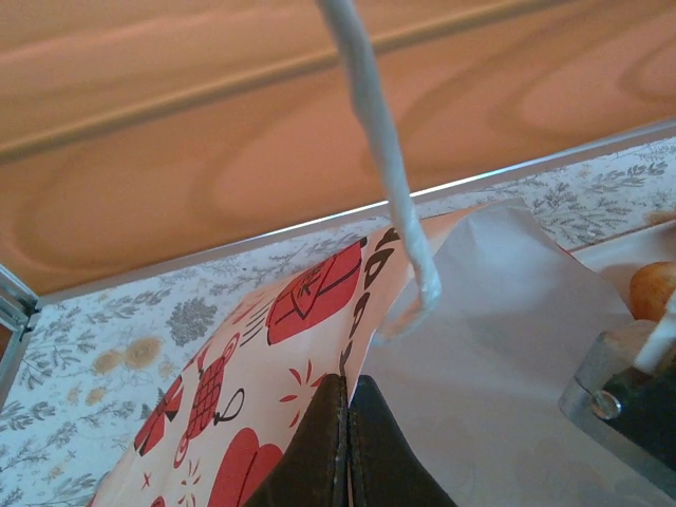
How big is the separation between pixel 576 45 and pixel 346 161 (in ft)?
0.953

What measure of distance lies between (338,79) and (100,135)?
25.8cm

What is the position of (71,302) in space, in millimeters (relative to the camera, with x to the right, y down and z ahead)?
(-334, 63, 511)

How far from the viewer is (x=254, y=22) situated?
0.387 m

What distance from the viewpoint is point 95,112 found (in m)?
0.414

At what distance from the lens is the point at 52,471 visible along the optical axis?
0.366 m

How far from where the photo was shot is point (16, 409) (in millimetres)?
419

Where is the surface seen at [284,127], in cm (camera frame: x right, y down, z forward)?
(-6.1, -14.1, 46.5)

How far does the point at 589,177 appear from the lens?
1.608ft

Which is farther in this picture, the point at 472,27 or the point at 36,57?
the point at 472,27

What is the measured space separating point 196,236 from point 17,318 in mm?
257

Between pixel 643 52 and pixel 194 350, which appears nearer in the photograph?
pixel 194 350

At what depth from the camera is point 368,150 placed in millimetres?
506

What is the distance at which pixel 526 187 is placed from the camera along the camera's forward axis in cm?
50.0

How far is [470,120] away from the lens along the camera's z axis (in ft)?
1.655

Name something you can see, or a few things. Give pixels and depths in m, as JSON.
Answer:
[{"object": "paper bag", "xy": [264, 349], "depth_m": 0.109}]

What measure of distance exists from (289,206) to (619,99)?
445 millimetres

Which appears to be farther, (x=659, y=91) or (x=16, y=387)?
(x=659, y=91)
